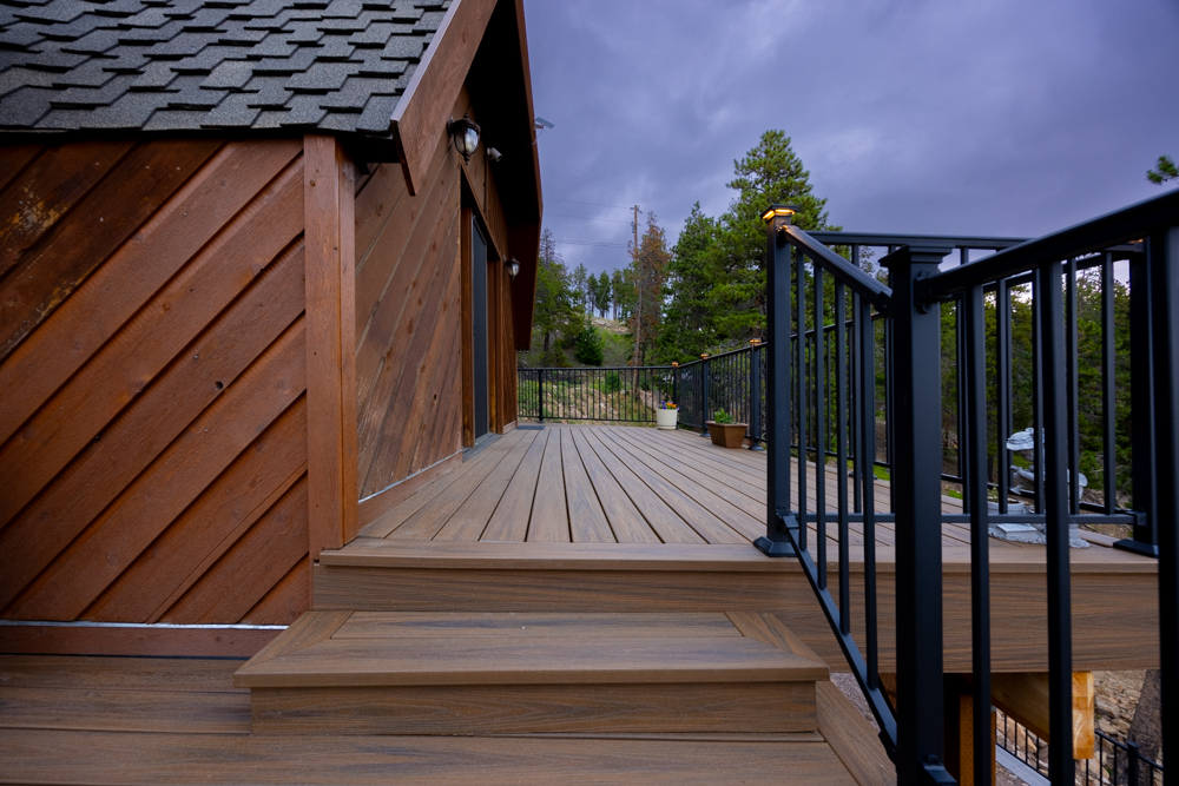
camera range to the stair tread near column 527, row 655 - 1.39 m
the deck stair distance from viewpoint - 1.33 m
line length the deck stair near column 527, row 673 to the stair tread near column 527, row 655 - 0.06 m
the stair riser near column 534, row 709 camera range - 1.34 m
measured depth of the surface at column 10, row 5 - 2.03 m
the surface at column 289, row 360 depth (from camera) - 1.71 m
